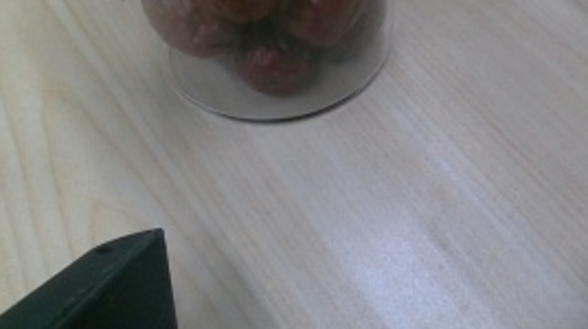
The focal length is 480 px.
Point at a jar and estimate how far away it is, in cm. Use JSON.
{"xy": [270, 23], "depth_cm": 10.0}
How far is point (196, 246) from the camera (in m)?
0.105
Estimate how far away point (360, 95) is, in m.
0.124
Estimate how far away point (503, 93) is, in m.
0.124
